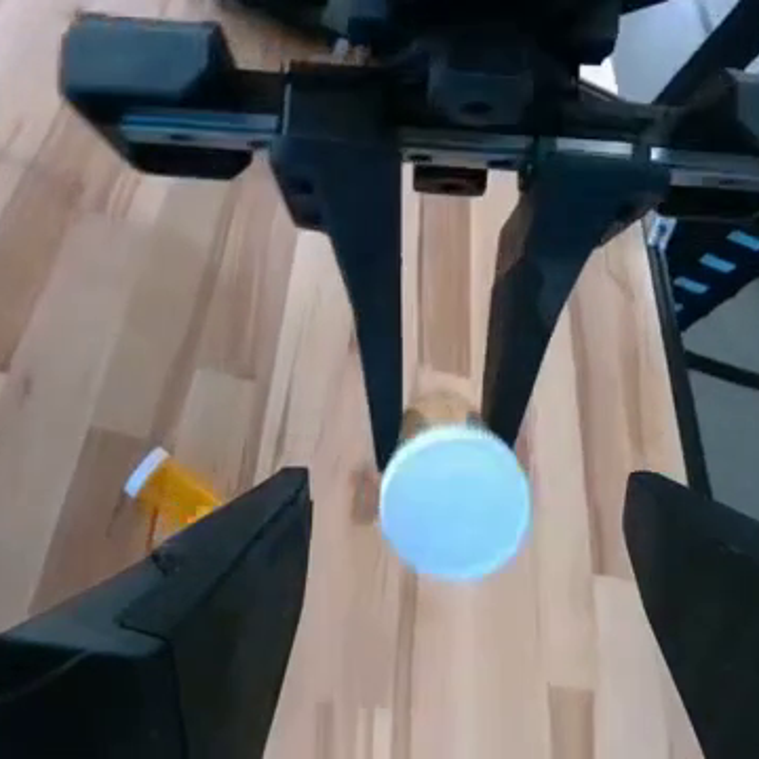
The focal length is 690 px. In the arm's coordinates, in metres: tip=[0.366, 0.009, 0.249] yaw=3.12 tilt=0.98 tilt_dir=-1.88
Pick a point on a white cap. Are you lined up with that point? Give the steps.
White cap: pixel (159, 454)
Where the gripper would land if lowered straight down: (216, 710)
Gap right in the picture ≈ -0.049 m
Gap up in the picture ≈ 0.108 m
Picture right, in the arm's axes = (cos(yaw), sin(yaw)) = (cos(3.12), sin(3.12)) = (-1.000, 0.022)
Picture up, in the arm's axes = (-sin(yaw), cos(yaw)) = (-0.022, -1.000)
Move = gap right · picture right + gap up · picture up = -0.049 · (-1.000, 0.022) + 0.108 · (-0.022, -1.000) = (0.047, -0.109) m
Target = tip + move = (0.366, 0.009) + (0.047, -0.109) = (0.413, -0.100) m
Distance to move = √(0.047² + (-0.109)²) = 0.119 m
Lined up (within 0.02 m)? 0.119 ≥ 0.02, so no
